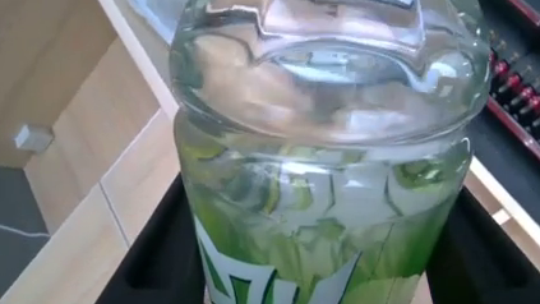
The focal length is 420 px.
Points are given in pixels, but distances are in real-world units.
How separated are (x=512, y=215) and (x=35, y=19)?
49.07 inches

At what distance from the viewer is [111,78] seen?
138.6cm

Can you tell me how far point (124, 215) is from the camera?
430mm

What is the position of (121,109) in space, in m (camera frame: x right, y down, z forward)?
(-0.466, -0.134, 1.338)

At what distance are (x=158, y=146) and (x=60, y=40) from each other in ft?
3.392

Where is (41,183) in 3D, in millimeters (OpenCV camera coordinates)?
(-833, 115, 1538)

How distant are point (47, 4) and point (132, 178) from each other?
96.6cm

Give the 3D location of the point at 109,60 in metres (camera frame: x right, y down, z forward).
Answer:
(-0.524, -0.297, 1.395)

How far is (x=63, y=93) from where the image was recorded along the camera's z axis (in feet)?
4.574

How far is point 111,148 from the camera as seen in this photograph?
1.337m

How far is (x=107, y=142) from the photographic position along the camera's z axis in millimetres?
1363

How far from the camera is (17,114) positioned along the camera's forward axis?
1.366 m

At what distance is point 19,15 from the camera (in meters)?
1.157

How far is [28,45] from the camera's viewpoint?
1223mm

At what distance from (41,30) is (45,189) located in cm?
59.7

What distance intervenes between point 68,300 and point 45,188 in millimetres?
1198

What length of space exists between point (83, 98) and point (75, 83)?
0.238 ft

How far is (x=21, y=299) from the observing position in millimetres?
540
